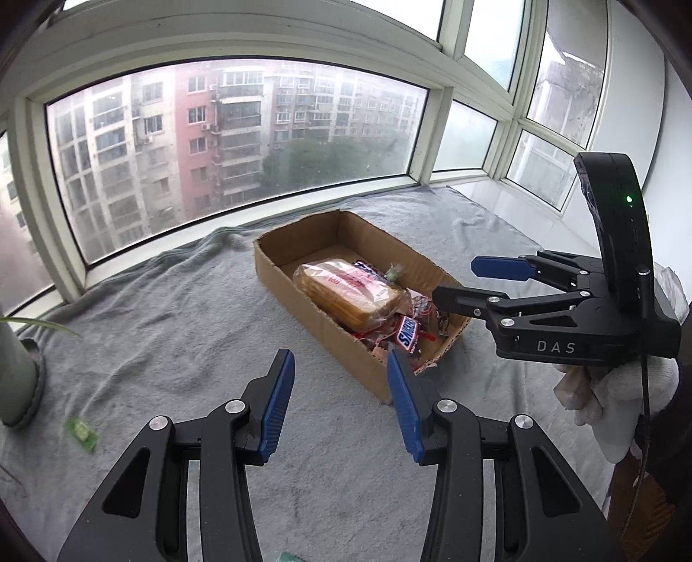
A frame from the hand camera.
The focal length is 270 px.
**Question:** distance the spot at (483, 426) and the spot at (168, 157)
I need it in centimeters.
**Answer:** about 45.5 centimeters

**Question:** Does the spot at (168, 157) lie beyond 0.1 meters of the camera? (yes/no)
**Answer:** yes

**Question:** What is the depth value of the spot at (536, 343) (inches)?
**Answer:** about 3.7 inches

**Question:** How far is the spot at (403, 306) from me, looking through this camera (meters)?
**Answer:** about 0.308 meters

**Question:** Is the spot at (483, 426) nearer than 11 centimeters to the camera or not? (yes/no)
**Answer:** yes

